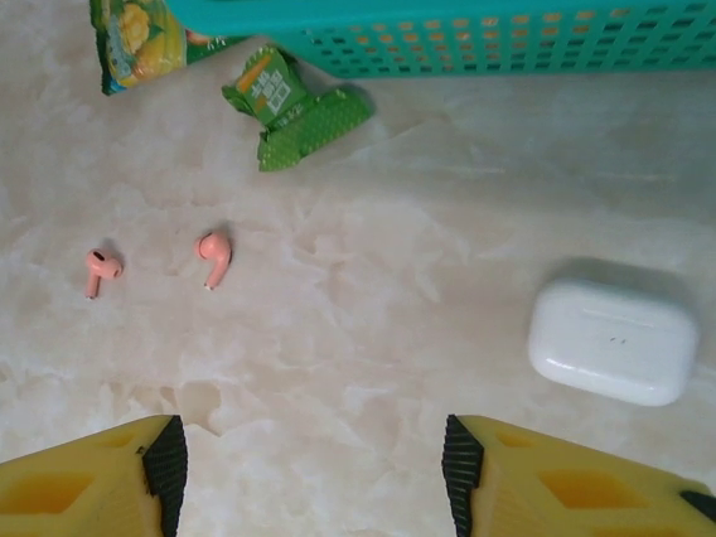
- If the picture were rotated 90 degrees to the right, would the green-and-yellow snack packet at pixel <130, 8> sit below or above the smaller green packet at pixel <294, 115>?
= above
- If you rotated this photo by 180 degrees, would the smaller green packet at pixel <294, 115> be the higher of the two, compared with the green-and-yellow snack packet at pixel <130, 8>?
= yes
- Pushing a blind up over this picture from the bottom, which disappears first: the smaller green packet at pixel <294, 115> or the green-and-yellow snack packet at pixel <130, 8>?
= the smaller green packet
- Shifting the smaller green packet at pixel <294, 115> which way, right or left in the camera view, would widen the horizontal gap between it and the green-and-yellow snack packet at pixel <130, 8>?
= right
